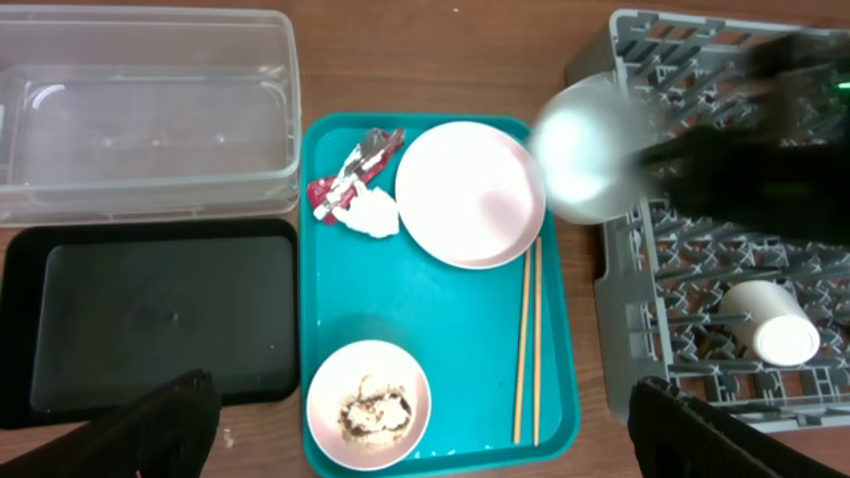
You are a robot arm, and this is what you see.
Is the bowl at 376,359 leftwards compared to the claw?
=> yes
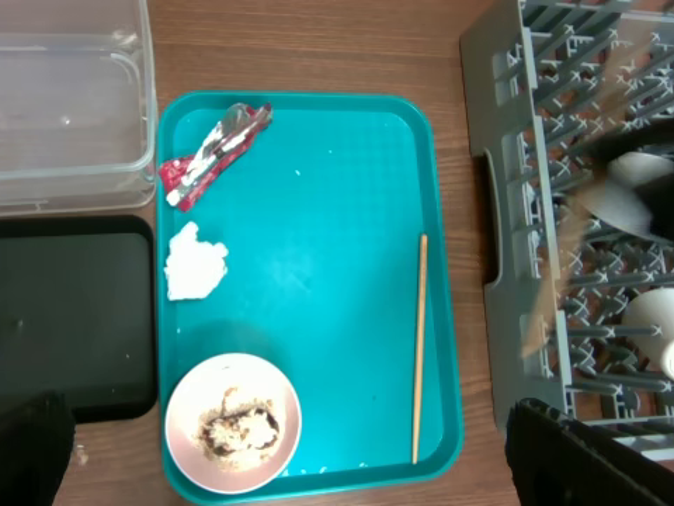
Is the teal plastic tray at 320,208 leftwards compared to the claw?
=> no
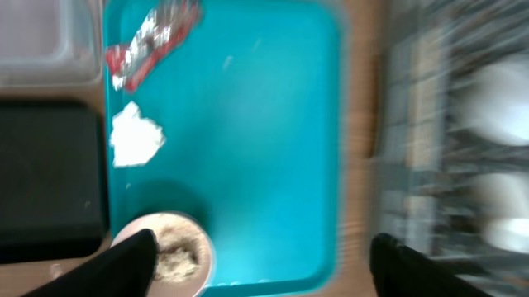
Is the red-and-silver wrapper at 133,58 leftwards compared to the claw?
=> yes
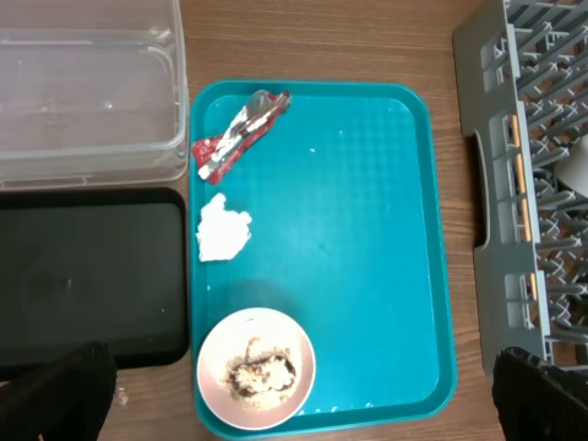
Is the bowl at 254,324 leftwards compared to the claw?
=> yes
